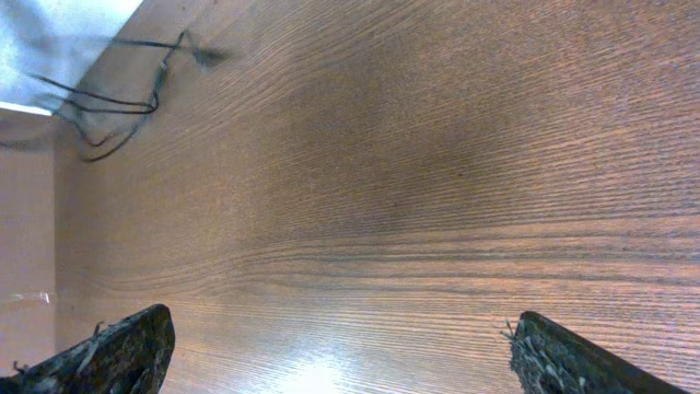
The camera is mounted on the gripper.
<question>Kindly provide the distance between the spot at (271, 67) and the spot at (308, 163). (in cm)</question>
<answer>10.4 centimetres.</answer>
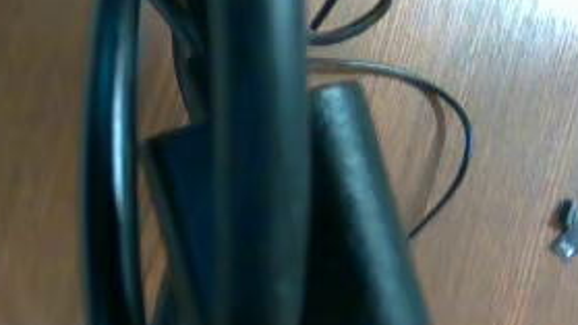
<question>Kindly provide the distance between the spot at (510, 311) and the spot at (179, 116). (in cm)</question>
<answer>19.1 centimetres.</answer>
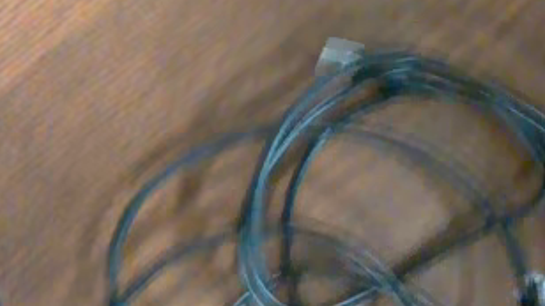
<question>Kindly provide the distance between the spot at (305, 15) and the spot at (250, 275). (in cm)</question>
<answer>9.1 centimetres.</answer>
